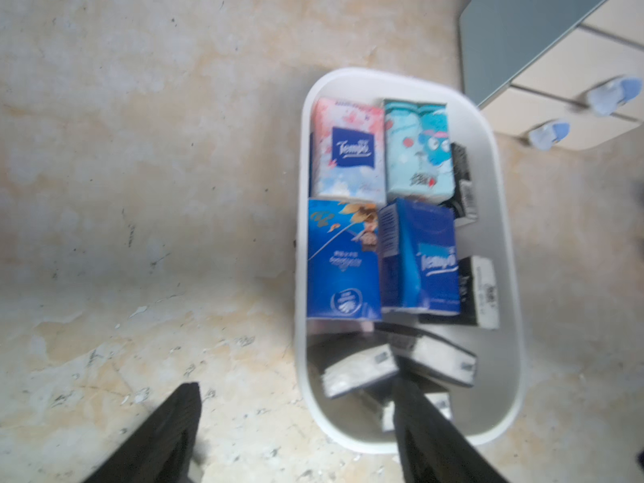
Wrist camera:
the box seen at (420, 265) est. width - 0.06 m
